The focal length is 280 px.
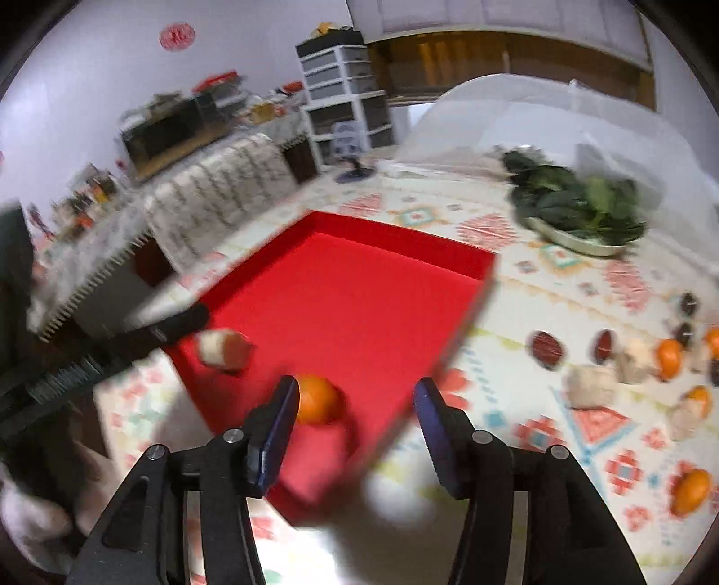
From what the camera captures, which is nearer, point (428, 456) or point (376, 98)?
point (428, 456)

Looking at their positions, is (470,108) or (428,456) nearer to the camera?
(428,456)

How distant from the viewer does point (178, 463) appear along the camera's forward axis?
0.061 m

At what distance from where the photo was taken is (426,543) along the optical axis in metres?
0.109

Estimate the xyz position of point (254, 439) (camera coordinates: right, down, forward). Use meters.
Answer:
(-0.031, 0.040, 0.075)

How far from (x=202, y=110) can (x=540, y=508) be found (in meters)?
1.538

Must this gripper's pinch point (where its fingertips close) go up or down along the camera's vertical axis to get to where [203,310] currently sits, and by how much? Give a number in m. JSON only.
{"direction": "up", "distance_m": 0.037}

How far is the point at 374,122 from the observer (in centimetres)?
122.7

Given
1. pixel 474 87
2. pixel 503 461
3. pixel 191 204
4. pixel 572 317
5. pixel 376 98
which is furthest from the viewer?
pixel 376 98

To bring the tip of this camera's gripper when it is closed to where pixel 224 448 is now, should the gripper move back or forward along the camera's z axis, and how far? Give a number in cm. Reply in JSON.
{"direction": "back", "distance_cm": 6.2}

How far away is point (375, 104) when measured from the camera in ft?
3.865

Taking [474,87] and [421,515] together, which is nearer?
[421,515]

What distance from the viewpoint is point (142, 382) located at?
0.770 ft

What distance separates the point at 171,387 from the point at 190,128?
1293mm

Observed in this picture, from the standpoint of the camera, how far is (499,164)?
0.357 meters

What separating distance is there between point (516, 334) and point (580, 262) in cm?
14.5

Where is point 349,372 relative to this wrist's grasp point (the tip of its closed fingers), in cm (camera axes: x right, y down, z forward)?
(-0.6, 0.8, 6.9)

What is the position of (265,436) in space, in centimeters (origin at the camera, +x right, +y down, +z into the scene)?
(-2.8, 3.9, 7.7)

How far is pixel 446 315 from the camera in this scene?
21.5 cm

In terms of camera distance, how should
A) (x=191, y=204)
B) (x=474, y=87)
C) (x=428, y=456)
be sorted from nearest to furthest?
1. (x=428, y=456)
2. (x=474, y=87)
3. (x=191, y=204)

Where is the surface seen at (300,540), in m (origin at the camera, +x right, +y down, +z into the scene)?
(-0.033, 0.138, 0.121)

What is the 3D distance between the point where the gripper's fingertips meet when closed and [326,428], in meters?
0.062

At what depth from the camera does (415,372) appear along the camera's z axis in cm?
18.7

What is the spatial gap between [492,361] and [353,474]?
0.123 m

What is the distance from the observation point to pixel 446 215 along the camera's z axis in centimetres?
33.1

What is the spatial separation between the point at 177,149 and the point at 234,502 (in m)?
1.398

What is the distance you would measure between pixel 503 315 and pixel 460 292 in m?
0.043
